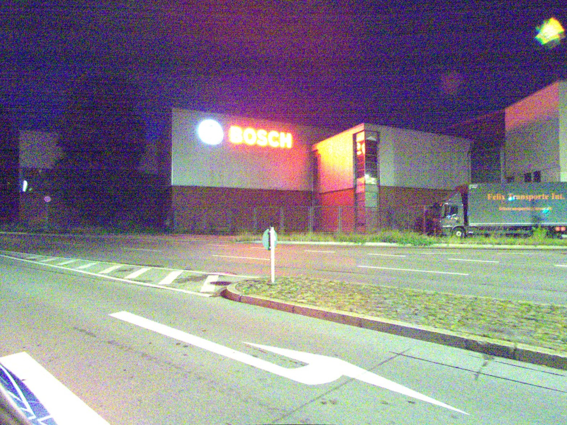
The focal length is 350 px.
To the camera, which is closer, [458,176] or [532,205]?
[532,205]

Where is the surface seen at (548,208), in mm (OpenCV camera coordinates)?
(17570, -280, 22780)

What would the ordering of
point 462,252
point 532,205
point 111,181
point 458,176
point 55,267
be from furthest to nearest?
point 111,181 → point 458,176 → point 532,205 → point 462,252 → point 55,267

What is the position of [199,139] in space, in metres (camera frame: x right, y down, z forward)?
(-8.19, -7.02, 35.05)

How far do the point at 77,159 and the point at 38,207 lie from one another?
11589 millimetres

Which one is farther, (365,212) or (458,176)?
(458,176)

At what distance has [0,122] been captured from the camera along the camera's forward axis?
1940 inches

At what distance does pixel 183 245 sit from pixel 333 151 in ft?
67.9

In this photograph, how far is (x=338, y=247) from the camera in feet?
57.3

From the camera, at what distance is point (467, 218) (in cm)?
2381

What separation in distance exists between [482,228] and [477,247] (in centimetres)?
332

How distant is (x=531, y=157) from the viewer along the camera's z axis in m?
28.8

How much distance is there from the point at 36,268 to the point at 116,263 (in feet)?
6.89

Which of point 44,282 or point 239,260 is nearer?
point 44,282

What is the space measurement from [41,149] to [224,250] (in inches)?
1532

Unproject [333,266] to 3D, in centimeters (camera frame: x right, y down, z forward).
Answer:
(149, 155, 1045)

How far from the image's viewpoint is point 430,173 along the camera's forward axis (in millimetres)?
33893

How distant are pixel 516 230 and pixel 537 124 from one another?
1076cm

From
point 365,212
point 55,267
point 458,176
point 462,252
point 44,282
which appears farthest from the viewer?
point 458,176

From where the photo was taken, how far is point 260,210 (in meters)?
37.4

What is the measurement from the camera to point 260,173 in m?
37.5

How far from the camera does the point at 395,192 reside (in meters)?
32.1

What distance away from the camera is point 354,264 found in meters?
11.0
